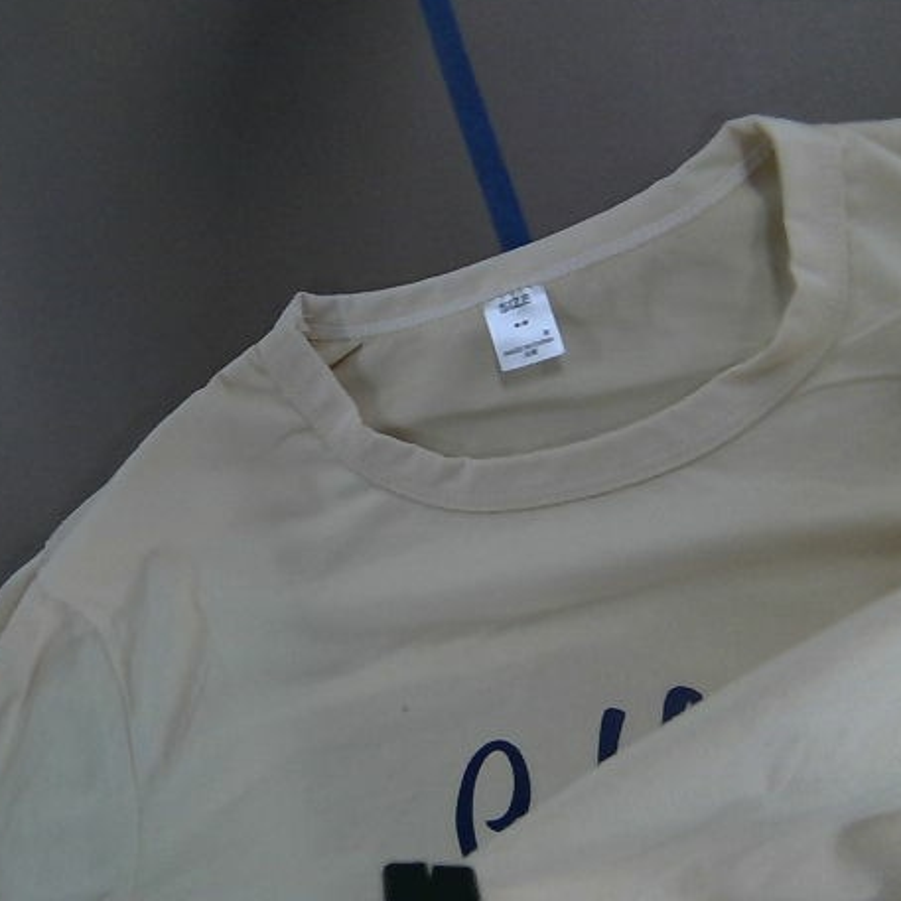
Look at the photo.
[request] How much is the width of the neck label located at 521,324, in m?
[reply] 0.021 meters.
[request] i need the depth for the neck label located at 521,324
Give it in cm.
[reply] 29.4 centimeters.
